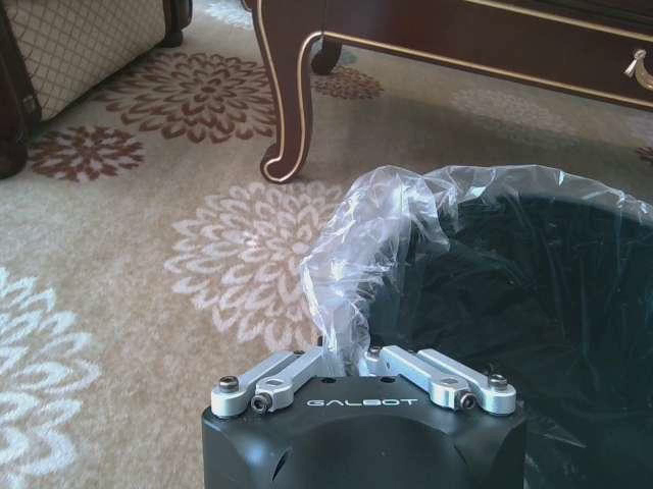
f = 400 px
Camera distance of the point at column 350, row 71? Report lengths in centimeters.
Somewhere near 144.3 cm.

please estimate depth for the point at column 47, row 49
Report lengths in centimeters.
76.4 cm.

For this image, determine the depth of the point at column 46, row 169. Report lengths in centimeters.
I'd say 77.0 cm.

